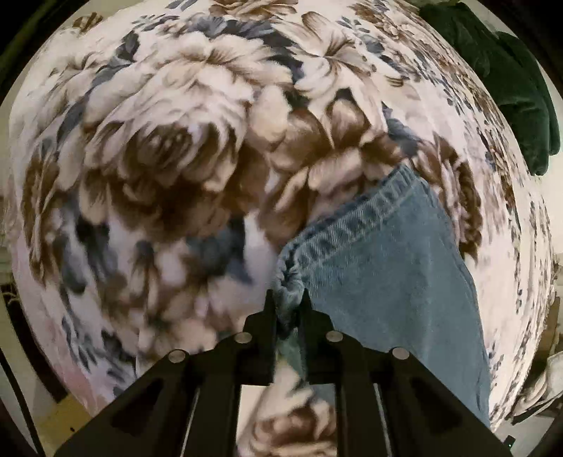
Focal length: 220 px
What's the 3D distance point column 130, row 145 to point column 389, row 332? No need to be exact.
227 mm
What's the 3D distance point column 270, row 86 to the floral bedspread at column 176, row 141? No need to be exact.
84 mm
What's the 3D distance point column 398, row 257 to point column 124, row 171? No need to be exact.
202 mm
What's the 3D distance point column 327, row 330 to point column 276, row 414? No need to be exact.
107 mm
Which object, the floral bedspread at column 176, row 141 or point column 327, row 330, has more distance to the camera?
the floral bedspread at column 176, row 141
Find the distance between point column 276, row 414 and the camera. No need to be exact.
123 mm
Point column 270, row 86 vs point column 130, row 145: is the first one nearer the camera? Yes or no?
no
